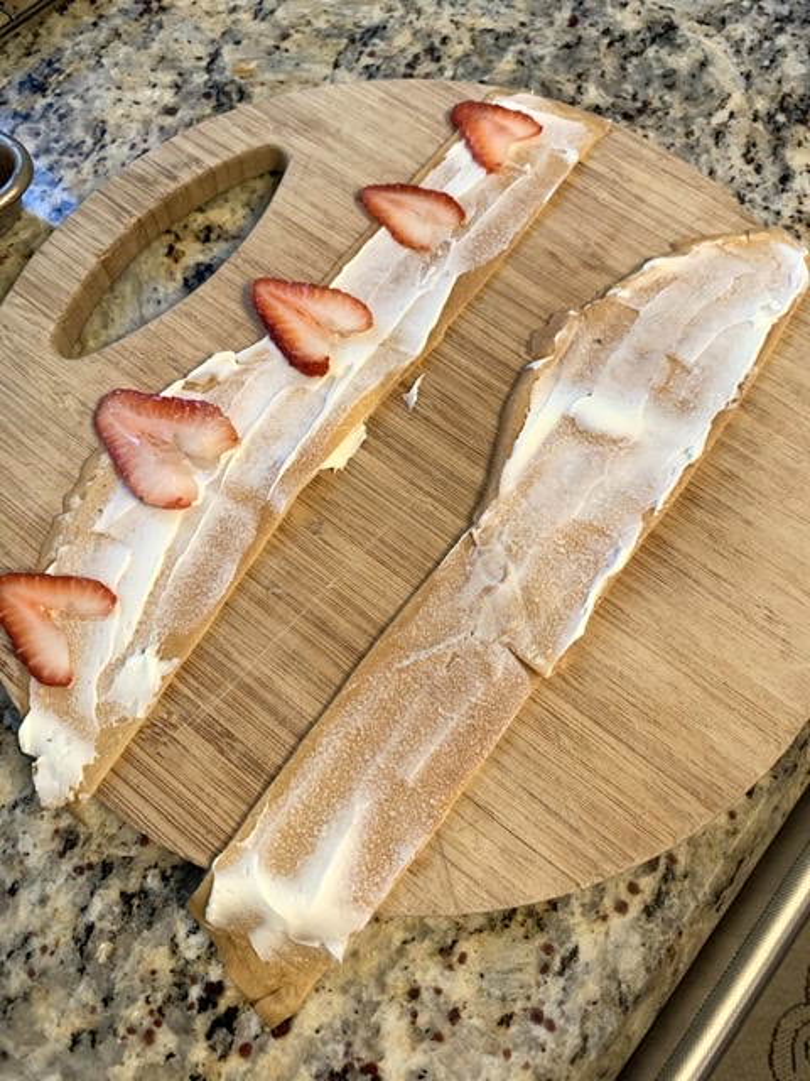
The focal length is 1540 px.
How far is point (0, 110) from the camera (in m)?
0.585
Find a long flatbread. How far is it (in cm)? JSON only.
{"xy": [264, 460], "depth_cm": 47.3}
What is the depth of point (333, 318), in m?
0.490
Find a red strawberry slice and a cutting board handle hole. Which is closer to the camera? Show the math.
Red strawberry slice: pixel (162, 443), depth ≈ 47.3 cm
Cutting board handle hole: pixel (169, 252), depth ≈ 54.2 cm
Depths: 47.3 < 54.2
Answer: red strawberry slice
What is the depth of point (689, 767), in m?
0.432
